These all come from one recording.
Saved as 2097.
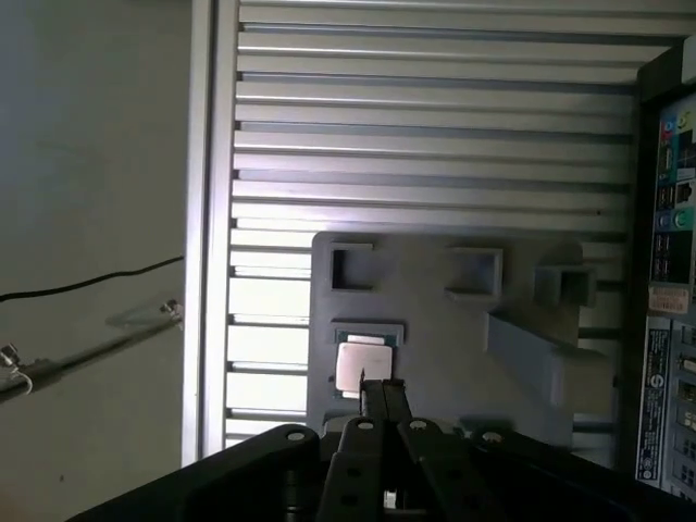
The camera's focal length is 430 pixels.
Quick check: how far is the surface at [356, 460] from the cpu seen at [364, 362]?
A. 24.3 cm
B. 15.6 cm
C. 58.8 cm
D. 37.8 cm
A.
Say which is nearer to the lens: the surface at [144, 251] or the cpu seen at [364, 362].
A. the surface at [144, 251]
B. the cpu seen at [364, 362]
B.
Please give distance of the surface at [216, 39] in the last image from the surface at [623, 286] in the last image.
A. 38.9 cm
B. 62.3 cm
A.
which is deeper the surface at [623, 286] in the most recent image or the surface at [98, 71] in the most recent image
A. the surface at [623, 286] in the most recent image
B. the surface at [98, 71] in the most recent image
B.
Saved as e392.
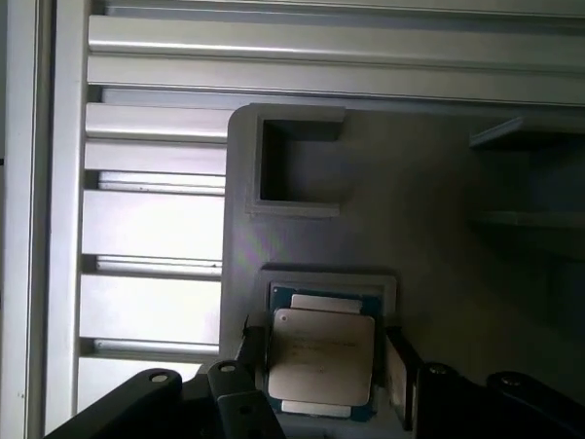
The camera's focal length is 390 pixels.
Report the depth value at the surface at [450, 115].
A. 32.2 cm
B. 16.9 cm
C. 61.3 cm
B.
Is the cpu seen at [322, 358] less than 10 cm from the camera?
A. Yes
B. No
B.
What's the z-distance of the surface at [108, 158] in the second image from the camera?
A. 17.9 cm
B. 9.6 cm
A.
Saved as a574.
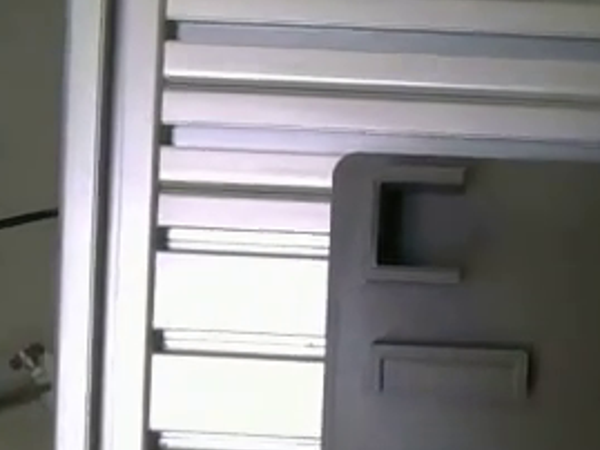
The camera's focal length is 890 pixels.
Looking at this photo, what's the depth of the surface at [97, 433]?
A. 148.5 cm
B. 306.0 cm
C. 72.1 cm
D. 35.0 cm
D.
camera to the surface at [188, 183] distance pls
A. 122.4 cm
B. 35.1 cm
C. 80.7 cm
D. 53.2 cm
B.
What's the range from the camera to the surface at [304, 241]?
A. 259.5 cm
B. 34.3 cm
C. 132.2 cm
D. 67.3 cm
B.
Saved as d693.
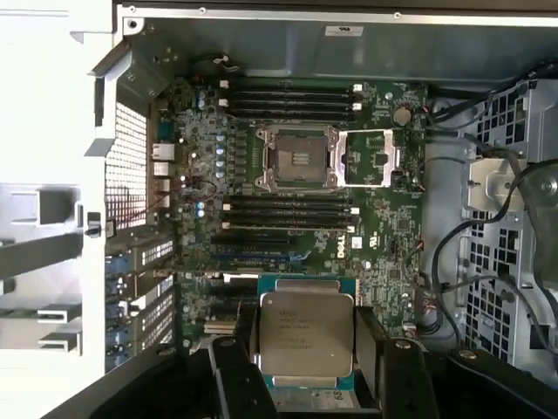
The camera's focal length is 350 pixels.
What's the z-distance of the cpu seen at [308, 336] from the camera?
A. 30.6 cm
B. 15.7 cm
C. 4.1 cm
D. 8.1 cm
B.
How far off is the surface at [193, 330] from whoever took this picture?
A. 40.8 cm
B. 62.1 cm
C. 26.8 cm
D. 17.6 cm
A.
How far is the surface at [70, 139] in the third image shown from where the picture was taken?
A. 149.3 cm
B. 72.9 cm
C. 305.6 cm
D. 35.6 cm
D.
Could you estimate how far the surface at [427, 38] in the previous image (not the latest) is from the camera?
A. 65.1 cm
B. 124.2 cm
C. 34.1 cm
C.
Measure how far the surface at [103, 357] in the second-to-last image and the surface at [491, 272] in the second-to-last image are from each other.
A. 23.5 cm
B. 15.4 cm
B.
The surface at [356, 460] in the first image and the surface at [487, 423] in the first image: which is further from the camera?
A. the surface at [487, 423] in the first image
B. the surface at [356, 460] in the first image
A.
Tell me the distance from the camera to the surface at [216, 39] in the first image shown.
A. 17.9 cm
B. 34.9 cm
B.
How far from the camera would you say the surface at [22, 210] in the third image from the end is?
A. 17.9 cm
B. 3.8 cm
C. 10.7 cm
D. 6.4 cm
A.
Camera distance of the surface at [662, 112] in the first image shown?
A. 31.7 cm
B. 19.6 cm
A.
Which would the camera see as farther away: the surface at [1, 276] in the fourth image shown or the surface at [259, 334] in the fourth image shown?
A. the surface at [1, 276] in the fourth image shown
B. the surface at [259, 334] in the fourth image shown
A.
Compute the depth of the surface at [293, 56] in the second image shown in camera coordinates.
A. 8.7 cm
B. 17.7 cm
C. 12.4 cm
B.
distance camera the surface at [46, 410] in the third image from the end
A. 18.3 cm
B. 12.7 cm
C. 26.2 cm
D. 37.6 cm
A.
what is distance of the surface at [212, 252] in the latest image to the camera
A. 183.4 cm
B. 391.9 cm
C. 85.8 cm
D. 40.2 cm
D.
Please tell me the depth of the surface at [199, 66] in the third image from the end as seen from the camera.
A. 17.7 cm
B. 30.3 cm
A.
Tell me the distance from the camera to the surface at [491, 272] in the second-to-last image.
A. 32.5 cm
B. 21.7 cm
A.
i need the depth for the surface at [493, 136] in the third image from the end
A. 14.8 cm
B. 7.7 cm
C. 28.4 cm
A.
